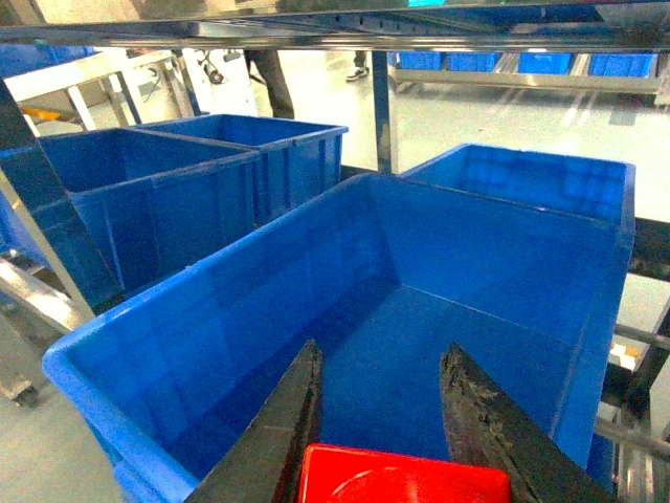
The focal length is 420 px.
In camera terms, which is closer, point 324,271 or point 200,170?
point 324,271

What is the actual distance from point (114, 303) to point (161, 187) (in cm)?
22.6

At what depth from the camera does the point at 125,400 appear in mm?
338

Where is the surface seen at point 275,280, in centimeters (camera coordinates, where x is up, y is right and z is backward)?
(-2.1, -7.3, -47.0)

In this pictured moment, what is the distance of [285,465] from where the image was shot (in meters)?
0.063

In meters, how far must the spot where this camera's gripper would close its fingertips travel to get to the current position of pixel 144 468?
0.185

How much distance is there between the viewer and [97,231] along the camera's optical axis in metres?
0.583

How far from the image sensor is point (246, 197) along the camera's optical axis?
822 millimetres

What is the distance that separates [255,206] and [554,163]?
615 millimetres

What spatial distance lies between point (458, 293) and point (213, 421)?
1.165ft

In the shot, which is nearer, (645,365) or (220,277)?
(220,277)

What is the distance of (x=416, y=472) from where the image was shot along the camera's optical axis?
6.3 centimetres

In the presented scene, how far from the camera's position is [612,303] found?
335mm

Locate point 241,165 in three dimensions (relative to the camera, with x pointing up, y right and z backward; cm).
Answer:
(18.2, -18.8, -78.5)

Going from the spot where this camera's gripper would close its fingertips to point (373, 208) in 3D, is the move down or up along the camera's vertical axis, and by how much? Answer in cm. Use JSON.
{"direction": "up", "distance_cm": 9.9}

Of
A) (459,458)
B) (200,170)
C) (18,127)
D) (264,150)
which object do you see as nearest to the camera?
(459,458)

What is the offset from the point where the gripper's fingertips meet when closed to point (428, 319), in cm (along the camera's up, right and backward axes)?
(-5.5, 10.9, -46.7)

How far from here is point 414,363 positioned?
503 mm

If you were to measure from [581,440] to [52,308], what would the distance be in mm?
706

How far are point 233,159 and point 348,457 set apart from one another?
74.2cm

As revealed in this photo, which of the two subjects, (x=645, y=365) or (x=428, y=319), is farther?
(x=645, y=365)

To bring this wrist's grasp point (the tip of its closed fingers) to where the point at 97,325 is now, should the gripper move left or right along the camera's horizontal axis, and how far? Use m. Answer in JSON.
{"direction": "left", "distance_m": 0.190}

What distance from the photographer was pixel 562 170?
2.753 feet

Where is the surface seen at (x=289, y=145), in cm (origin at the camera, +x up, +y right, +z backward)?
(25.2, -11.2, -90.3)

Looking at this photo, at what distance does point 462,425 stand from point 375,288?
21.39 inches

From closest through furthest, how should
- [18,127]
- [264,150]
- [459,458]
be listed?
1. [459,458]
2. [18,127]
3. [264,150]

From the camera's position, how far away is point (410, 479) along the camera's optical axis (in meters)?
0.062
